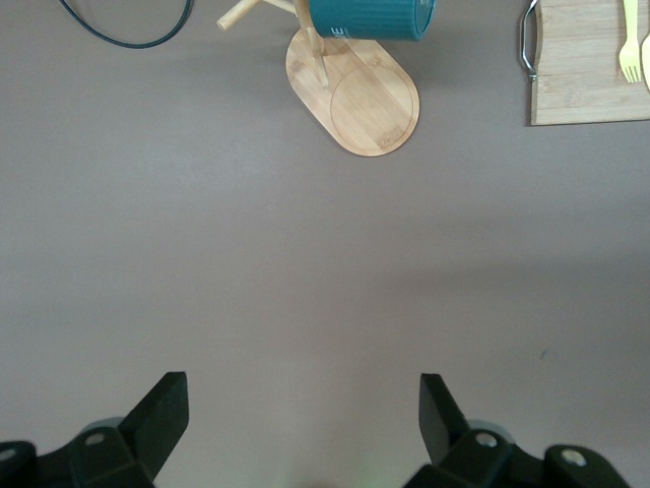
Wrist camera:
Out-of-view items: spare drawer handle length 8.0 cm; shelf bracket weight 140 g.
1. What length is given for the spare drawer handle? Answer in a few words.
8.0 cm
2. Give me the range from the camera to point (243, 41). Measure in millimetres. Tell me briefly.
Maybe 572 millimetres.
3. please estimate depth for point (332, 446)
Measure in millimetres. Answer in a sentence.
It's roughly 677 millimetres from the lens.
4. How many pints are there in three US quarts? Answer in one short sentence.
Three US quarts make six US pints.
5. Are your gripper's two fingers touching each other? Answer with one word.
No
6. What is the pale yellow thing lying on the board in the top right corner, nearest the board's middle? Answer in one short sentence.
It is a fork.
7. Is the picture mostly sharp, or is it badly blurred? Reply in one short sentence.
The picture is mostly sharp.
